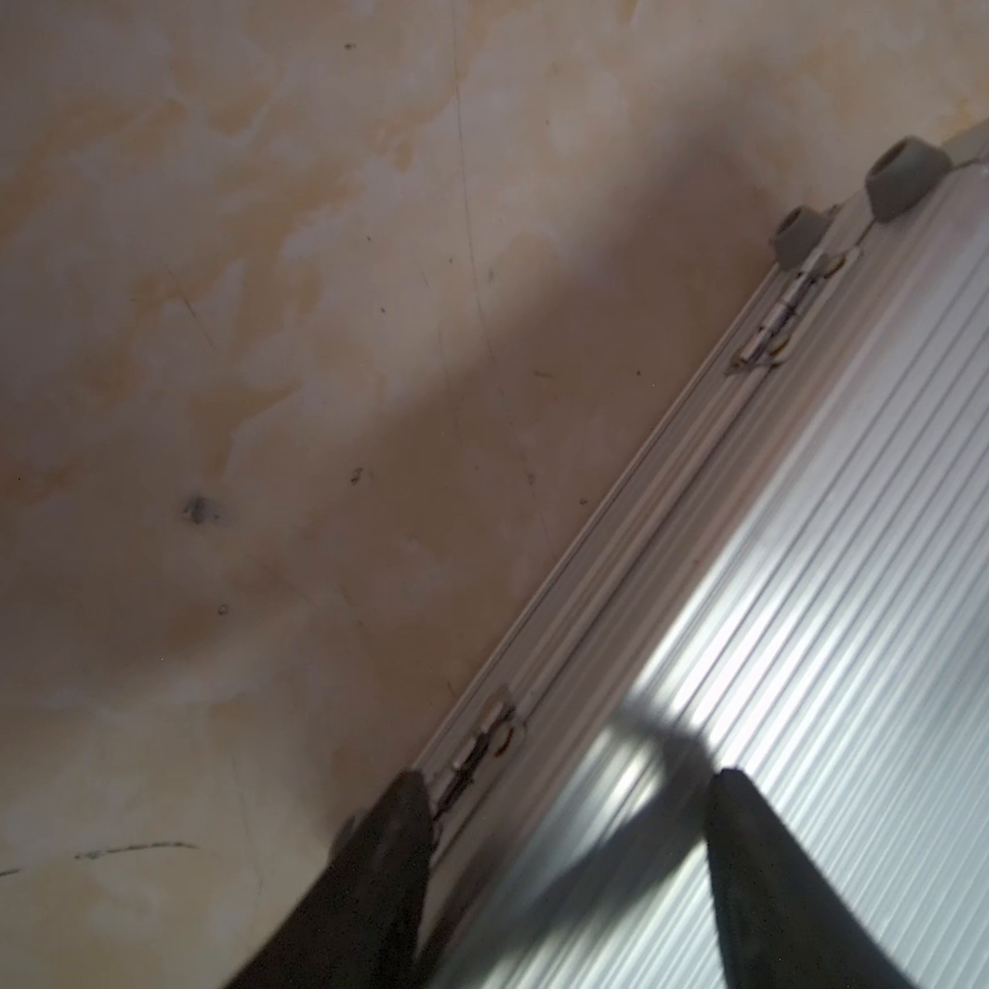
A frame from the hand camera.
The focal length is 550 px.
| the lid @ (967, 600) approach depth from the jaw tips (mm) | 21 |
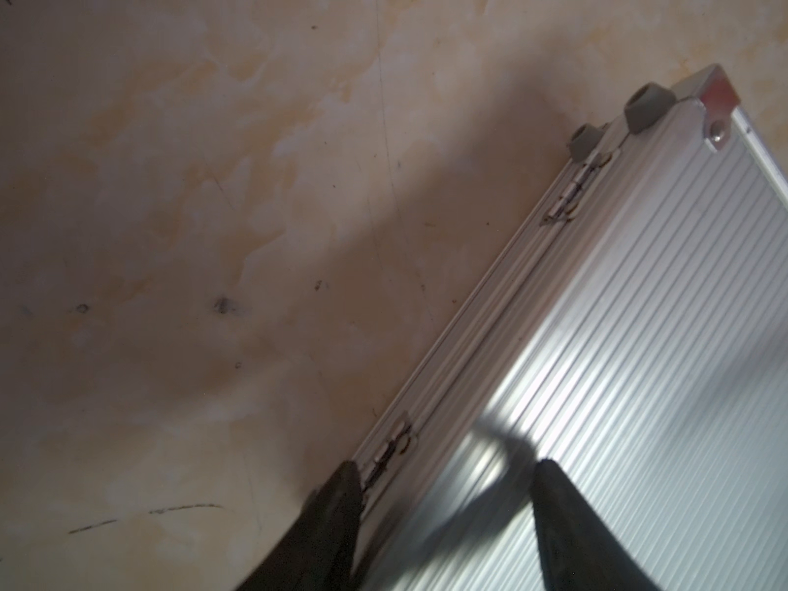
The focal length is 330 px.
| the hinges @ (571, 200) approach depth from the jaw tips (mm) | 54 |
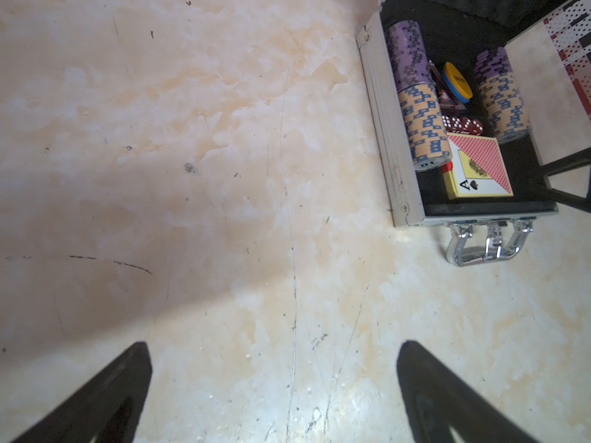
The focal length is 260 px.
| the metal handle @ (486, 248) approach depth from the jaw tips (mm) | 155 |
